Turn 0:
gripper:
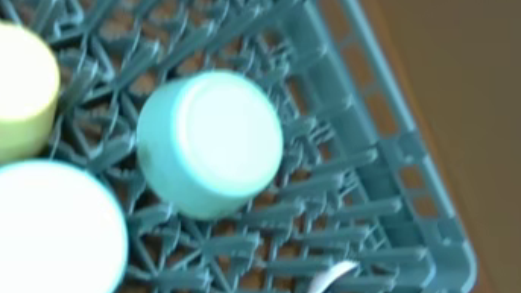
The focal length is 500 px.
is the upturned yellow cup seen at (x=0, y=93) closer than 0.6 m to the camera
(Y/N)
Y

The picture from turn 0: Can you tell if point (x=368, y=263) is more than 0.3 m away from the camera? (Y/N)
Y

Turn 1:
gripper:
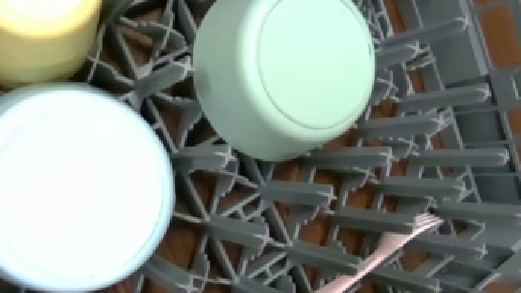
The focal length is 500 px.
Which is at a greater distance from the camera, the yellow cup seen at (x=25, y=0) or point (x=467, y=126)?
My answer is point (x=467, y=126).

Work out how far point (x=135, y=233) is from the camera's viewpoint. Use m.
0.238 m, roughly.

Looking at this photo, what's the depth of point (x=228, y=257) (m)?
Maybe 0.354 m.

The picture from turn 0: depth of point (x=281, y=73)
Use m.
I'd say 0.439 m.

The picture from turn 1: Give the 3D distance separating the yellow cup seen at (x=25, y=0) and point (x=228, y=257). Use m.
0.216 m

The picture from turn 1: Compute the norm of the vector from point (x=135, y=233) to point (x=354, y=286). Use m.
I'd say 0.232 m.

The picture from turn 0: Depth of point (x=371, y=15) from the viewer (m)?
I'd estimate 0.656 m.

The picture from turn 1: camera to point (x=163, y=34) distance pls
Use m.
Estimated at 0.327 m.

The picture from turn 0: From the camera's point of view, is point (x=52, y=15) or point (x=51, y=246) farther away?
Point (x=52, y=15) is deeper.

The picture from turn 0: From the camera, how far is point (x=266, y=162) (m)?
0.380 m, roughly.

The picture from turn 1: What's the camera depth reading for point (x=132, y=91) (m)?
0.321 m or so.

